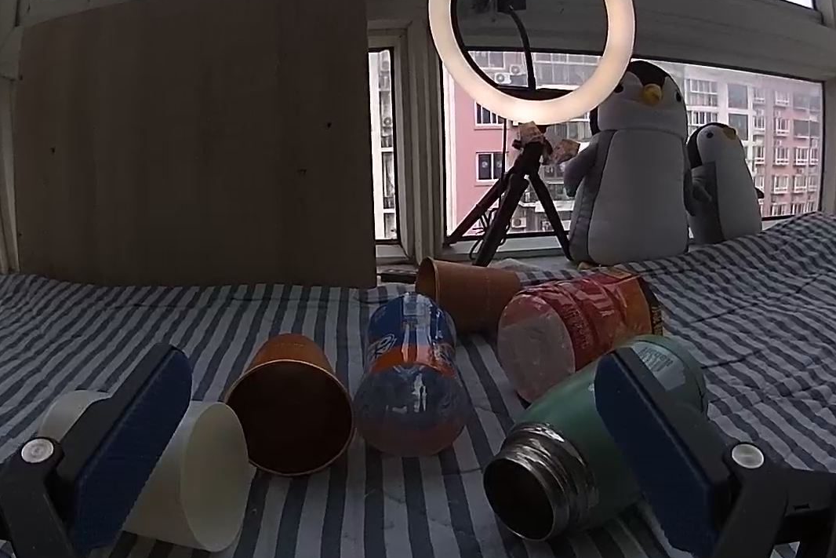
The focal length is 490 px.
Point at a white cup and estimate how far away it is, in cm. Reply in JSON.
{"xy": [201, 473], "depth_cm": 17.7}
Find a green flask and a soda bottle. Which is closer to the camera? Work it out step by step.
Green flask: pixel (577, 457), depth ≈ 17.4 cm
Soda bottle: pixel (412, 387), depth ≈ 25.4 cm
Depths: 17.4 < 25.4
Answer: green flask
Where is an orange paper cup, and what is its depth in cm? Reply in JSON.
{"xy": [295, 410], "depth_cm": 26.4}
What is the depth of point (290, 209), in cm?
58.6
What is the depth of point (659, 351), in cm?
22.1
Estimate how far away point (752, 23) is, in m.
0.62
